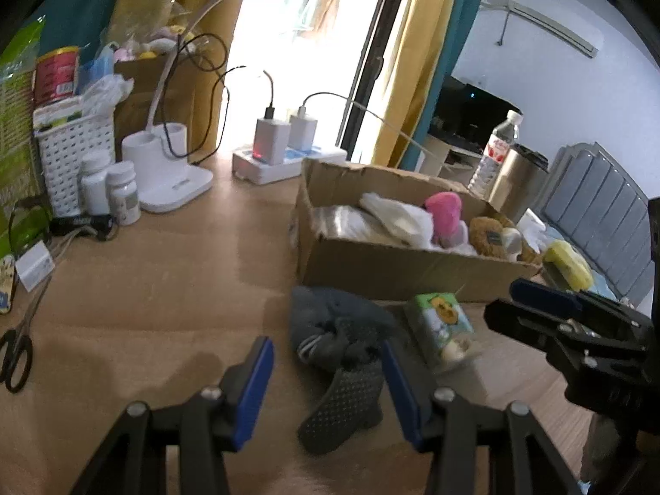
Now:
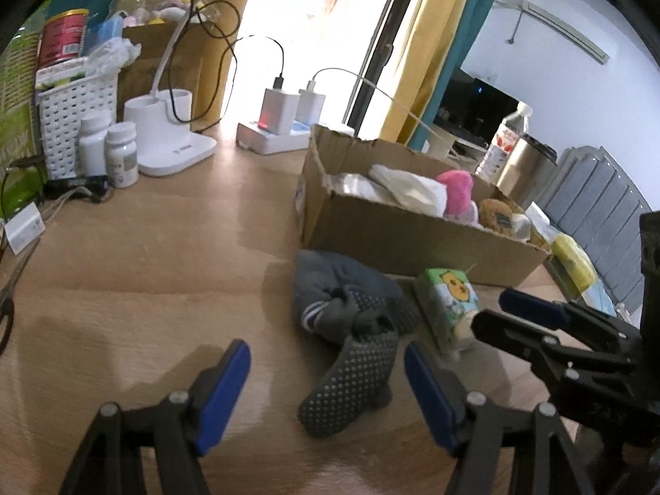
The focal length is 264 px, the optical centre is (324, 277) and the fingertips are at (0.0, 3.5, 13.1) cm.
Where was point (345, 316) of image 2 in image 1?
[336, 348]
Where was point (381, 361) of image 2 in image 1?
[369, 388]
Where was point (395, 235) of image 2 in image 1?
[383, 267]
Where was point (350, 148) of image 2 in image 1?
[340, 179]
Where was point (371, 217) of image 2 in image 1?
[358, 254]
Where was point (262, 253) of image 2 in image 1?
[260, 288]
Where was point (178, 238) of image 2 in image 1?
[182, 277]
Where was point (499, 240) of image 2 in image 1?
[486, 263]
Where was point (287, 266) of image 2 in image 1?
[284, 301]
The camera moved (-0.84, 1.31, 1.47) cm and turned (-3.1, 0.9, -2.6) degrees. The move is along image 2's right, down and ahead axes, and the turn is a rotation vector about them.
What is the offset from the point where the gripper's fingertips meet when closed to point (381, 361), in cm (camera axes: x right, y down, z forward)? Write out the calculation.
In image 1: (369, 388)
Lens distortion: small
Corrected for the turn = (369, 388) rotated by (3.1, -0.9, 2.6) degrees = (359, 373)
Parallax in x = 359 - 381 = -22 px
Pixels from centre = 359 - 324 = 35 px
Depth = (focal length * move right - pixels from centre * move ahead) / parallax = (264 * (-0.84) - 35 * 1.47) / (-22) = (-221.76 - 51.45) / (-22) = -273.21 / (-22) = 12.4 cm
Right of the camera ~ 2.8 cm
Down from the camera ~ 4.2 cm
Offset = (right, down, depth) - fingertips = (2.8, 4.2, 12.4) - (0.0, 3.5, 13.1) = (2.8, 0.7, -0.7) cm
Is that point where the fingertips would close? maybe
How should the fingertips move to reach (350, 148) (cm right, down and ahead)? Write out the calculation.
In image 1: (340, 179)
Lens distortion: too large to triangulate
Depth by eye ~ 23.7 cm
Right of the camera ~ 2.5 cm
Down from the camera ~ -12.7 cm
Offset = (right, down, depth) - fingertips = (2.5, -12.7, 23.7) - (0.0, 3.5, 13.1) = (2.5, -16.2, 10.6) cm
Is that point where the fingertips would close? no
